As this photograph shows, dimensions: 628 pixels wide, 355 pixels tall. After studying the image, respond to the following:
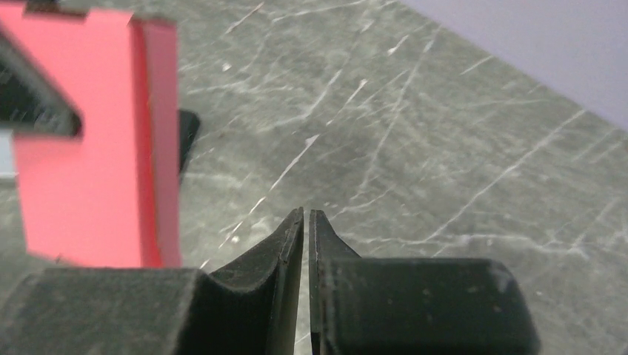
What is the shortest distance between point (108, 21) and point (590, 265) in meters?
0.519

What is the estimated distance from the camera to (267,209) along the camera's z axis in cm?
41.2

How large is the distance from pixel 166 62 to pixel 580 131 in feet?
1.739

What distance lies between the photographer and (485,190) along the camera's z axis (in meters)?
0.419

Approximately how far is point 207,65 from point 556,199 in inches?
20.58

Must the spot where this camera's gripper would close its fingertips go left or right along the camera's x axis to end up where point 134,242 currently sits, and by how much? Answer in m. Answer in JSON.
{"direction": "left", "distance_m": 0.084}

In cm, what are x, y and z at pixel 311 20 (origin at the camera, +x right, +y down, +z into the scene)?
(-1.4, -24.9, 51.2)

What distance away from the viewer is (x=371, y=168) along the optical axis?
43.0 cm

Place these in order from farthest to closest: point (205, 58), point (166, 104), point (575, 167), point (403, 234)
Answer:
point (205, 58), point (575, 167), point (403, 234), point (166, 104)

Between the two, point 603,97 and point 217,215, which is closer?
point 217,215

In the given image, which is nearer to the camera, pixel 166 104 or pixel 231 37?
pixel 166 104

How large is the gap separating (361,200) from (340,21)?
0.966 ft

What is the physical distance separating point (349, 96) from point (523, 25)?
25.4 centimetres

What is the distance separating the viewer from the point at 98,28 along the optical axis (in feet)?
0.425

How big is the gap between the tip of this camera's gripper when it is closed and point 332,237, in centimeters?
4.6

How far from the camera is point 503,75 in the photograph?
18.76 inches

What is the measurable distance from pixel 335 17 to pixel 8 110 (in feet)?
1.518

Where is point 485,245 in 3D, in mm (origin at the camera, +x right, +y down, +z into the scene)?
(205, 87, 395)

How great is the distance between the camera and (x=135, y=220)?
5.94 inches

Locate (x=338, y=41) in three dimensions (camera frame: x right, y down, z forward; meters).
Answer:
(0.028, -0.209, 0.498)

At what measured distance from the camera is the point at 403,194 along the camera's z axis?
41.7 centimetres

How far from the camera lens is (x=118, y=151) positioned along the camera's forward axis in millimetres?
143

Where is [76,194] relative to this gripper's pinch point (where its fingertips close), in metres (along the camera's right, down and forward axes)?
(-0.114, -0.010, 0.008)

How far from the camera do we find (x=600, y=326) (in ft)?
1.199

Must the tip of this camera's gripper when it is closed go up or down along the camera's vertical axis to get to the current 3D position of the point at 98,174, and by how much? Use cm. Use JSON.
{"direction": "up", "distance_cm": 1.9}

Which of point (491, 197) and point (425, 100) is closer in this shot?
point (491, 197)

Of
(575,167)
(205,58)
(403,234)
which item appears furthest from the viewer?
(205,58)
